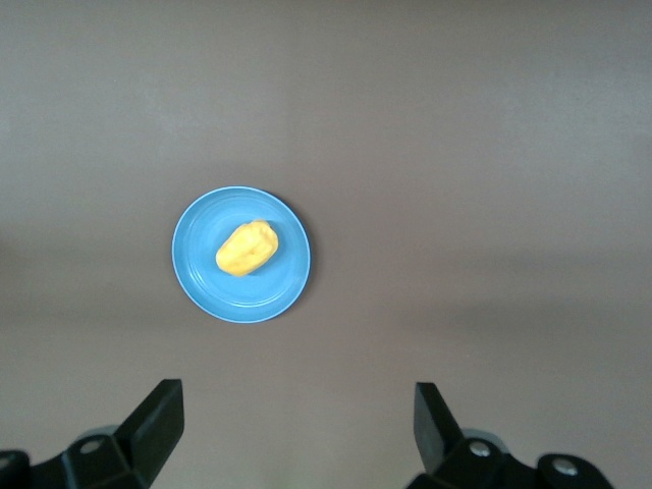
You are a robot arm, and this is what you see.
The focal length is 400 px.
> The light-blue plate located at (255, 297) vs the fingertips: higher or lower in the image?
Higher.
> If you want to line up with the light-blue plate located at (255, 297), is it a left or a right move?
Left.
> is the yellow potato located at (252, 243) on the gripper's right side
Nope.
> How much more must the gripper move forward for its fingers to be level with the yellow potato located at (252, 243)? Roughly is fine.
14 inches.
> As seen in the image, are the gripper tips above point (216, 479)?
Yep.
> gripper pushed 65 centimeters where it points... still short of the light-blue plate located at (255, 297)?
Nope.
